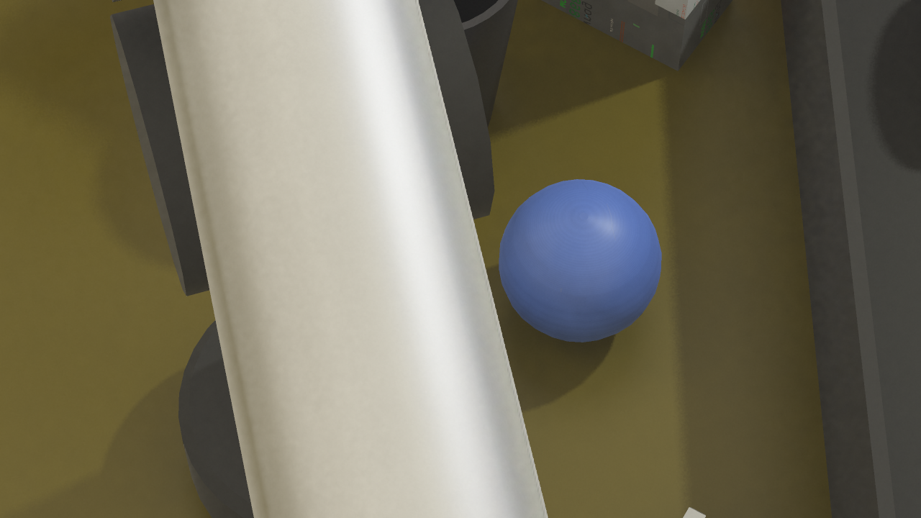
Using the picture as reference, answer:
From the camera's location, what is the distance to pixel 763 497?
0.725m

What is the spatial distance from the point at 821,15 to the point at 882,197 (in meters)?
0.081

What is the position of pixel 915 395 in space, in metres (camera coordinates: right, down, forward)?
(0.159, 0.048, 0.743)

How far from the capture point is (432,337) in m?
0.433

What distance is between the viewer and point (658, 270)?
0.733 m

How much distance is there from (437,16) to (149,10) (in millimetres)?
76

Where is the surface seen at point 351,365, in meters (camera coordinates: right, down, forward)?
(-0.022, 0.021, 0.427)

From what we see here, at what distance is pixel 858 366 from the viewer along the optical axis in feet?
2.206

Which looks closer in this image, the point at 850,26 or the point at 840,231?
the point at 840,231

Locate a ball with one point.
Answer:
(580,260)

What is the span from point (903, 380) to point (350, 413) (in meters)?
0.368

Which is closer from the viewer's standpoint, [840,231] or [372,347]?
[372,347]

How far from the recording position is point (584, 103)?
813 millimetres

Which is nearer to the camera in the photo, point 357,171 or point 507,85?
point 357,171

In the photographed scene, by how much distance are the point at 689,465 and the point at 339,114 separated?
0.317 meters

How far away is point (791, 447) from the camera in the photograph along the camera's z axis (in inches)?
28.94

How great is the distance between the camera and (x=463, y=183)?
473 mm

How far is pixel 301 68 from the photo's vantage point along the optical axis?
0.454 meters
